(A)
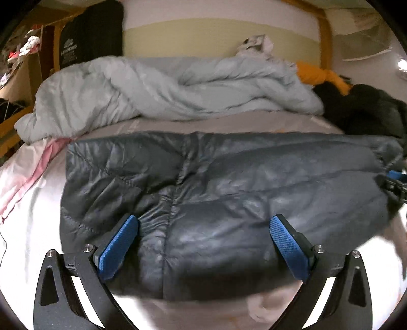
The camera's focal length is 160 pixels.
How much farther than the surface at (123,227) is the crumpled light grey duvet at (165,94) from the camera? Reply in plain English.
Close to 14.5 inches.
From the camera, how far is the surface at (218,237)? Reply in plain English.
4.0 inches.
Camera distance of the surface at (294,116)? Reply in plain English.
The camera is 22.6 inches from the surface at (294,116).
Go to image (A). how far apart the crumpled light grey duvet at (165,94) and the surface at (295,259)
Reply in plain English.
Around 20.4 inches, point to point.
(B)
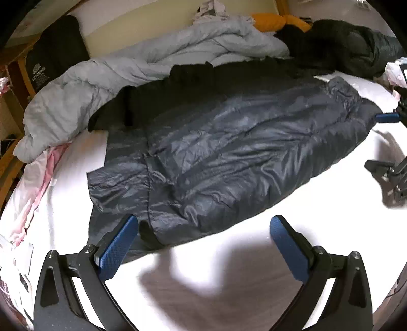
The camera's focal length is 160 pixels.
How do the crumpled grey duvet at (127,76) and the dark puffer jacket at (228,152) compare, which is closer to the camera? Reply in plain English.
The dark puffer jacket is closest.
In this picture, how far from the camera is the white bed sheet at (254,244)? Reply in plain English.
4.5 inches.
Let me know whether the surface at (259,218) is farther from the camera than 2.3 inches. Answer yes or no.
Yes
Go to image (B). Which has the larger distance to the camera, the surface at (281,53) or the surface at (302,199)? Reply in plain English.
The surface at (281,53) is more distant.
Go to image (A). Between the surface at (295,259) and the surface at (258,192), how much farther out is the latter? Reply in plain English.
Close to 2.4 inches.
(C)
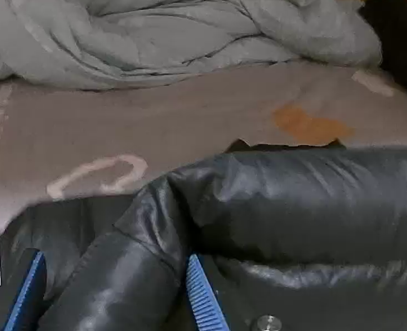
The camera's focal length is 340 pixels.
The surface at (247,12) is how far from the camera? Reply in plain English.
Roughly 27.2 inches from the viewpoint.
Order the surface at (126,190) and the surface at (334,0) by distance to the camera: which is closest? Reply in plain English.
Going with the surface at (126,190).
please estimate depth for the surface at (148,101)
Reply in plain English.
It's roughly 21.8 inches from the lens.
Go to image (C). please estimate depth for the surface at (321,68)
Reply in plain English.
About 29.4 inches.
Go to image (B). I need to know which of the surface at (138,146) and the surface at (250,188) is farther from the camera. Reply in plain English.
That's the surface at (138,146).
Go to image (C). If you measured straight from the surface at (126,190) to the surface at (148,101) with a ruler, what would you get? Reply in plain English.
I'd say 8.9 inches.
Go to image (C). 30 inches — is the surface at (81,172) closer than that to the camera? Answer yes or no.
Yes
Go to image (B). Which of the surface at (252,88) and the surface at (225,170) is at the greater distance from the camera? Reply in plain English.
The more distant is the surface at (252,88).
